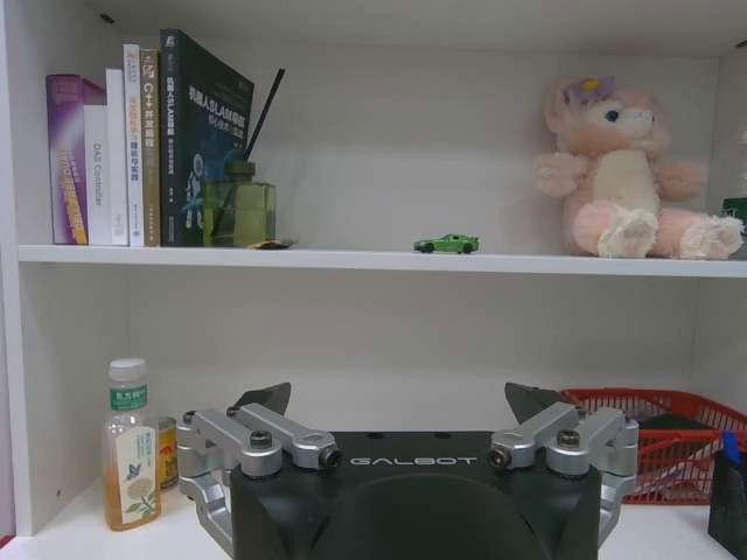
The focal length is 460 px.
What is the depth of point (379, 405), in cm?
78.2
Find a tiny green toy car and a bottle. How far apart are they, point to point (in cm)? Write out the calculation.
Tiny green toy car: at (446, 243), depth ≈ 57.6 cm
Bottle: at (131, 449), depth ≈ 54.9 cm
Difference across the image ≈ 45.7 cm
Depth difference = 57.6 − 54.9 = 2.7 cm
Distance = √(difference across the image² + depth difference²) = √(45.7² + 2.7²) = 45.8 cm
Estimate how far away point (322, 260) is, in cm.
51.5
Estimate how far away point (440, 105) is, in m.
0.735
